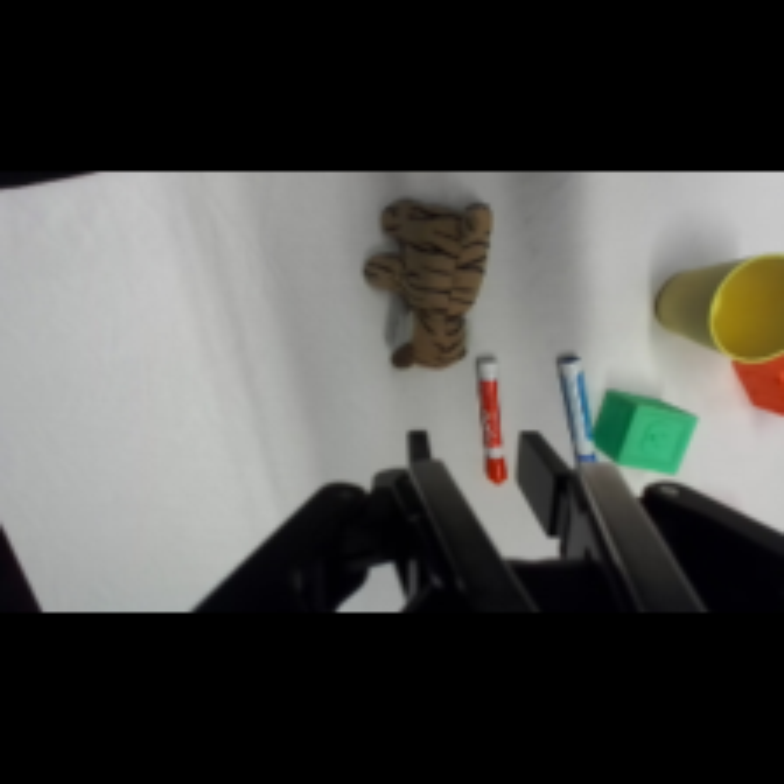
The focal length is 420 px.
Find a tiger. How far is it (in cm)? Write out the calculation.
Position in the image: (439, 267)
Endpoints: (423, 366), (430, 209)
Apparent size = sqrt((430 - 423)**2 + (366 - 209)**2) = 157 px
Physical size ~ 12.7 cm
Depth = focal length * physical size / apparent size = 420 * 12.7 / 157 = 34.0 cm
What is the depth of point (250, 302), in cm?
37.5
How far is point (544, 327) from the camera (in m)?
0.39
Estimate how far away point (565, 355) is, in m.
0.39
